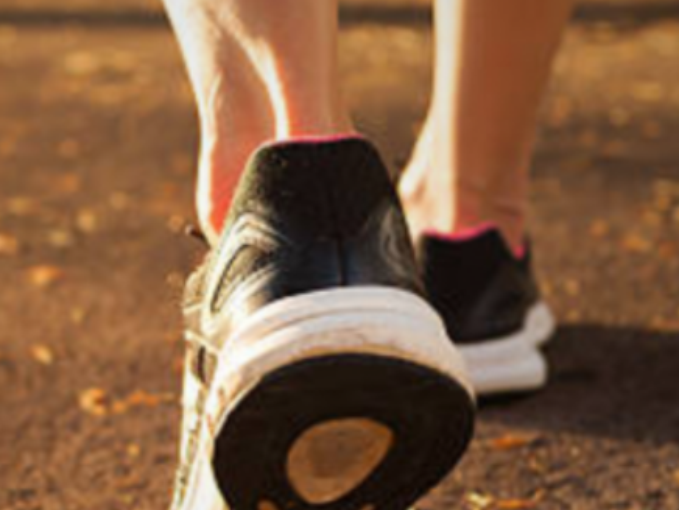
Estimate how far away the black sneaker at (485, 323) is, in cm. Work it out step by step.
Edges: (467, 236), (521, 395)
Actual size parallel to the image plane ≈ 23.9 cm
Apparent size = √((521 − 467)² + (395 − 236)²) = 168 px
Focal length ≈ 1580 px
Depth = focal length × actual size / apparent size = 1580 × 23.9 / 168 = 224.8 cm
